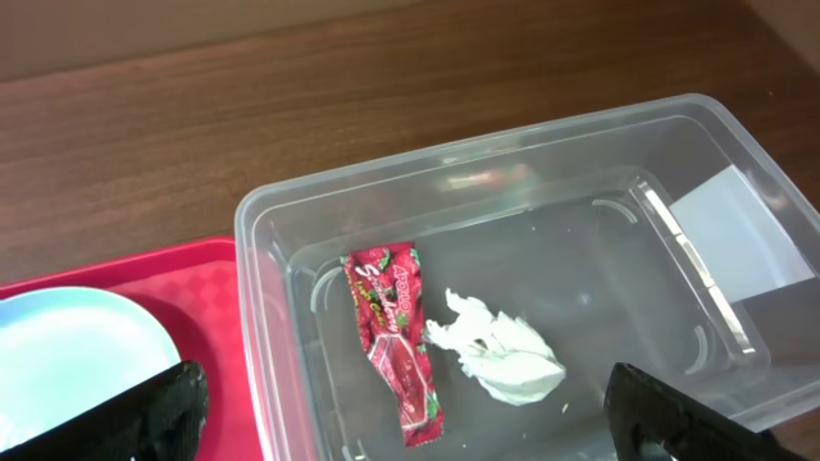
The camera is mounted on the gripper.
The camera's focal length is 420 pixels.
Measured left/right from the fingertips, the wrapper near 395,336 sits 0.008 m left.
The along-axis distance from the fingertips to the wrapper near 395,336 works out to 0.154 m.
